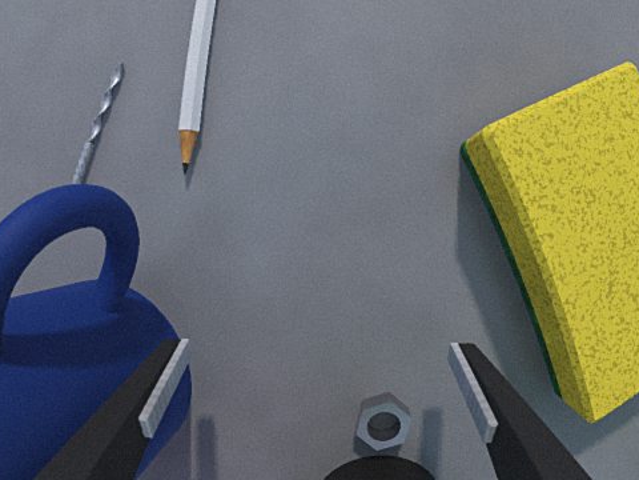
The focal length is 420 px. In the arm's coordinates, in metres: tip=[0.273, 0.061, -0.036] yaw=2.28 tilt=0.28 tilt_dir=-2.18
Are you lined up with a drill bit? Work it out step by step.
Drill bit: at (96, 126)
Going straight down, the gripper lands at: (325, 329)
Offset right in the picture ~ -0.083 m
Offset up in the picture ~ 0.067 m
Picture right, in the arm's axes = (cos(yaw), sin(yaw)) = (cos(2.28), sin(2.28)) = (-0.651, 0.759)
Picture up, in the arm's axes = (-sin(yaw), cos(yaw)) = (-0.759, -0.651)
Move = offset right * picture right + offset up * picture up = -0.083 * (-0.651, 0.759) + 0.067 * (-0.759, -0.651) = (0.003, -0.107) m
Target = tip + move = (0.273, 0.061) + (0.003, -0.107) = (0.276, -0.046) m
Length of the move = sqrt(0.003**2 + (-0.107)**2) = 0.107 m
Lined up (within 0.02 m)? 0.107 >= 0.02, so no
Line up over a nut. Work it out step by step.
Nut: at (386, 434)
Going straight down, the gripper lands at: (325, 329)
Offset right in the picture ~ 0.022 m
Offset up in the picture ~ -0.036 m
Picture right, in the arm's axes = (cos(yaw), sin(yaw)) = (cos(2.28), sin(2.28)) = (-0.651, 0.759)
Picture up, in the arm's axes = (-sin(yaw), cos(yaw)) = (-0.759, -0.651)
Move = offset right * picture right + offset up * picture up = 0.022 * (-0.651, 0.759) + (-0.036) * (-0.759, -0.651) = (0.013, 0.040) m
Target = tip + move = (0.273, 0.061) + (0.013, 0.040) = (0.286, 0.101) m
Length of the move = sqrt(0.013**2 + 0.040**2) = 0.042 m
Lined up already (within 0.02 m)? 0.042 >= 0.02, so no
